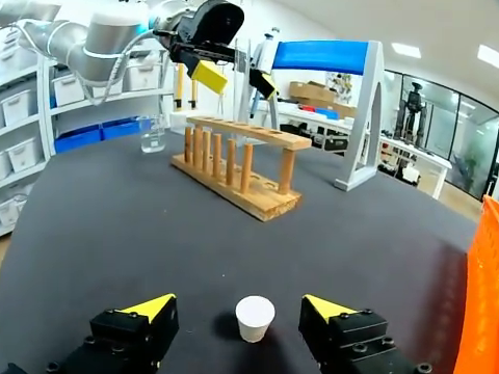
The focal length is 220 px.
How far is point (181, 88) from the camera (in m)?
1.575
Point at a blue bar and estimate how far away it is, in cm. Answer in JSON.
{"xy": [309, 55], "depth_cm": 32.4}
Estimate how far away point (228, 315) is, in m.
0.138
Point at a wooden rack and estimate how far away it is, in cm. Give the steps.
Position in the image: (264, 197)
Edge pixels: (230, 201), (249, 126)
Size in pixels = √((249 − 230)² + (201 − 126)²) = 77 px
Real size ≈ 9.5 cm
Distance from the camera = focal length × real size / size in pixels = 220 × 9.5 / 77 = 27.1 cm
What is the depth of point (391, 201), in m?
0.305
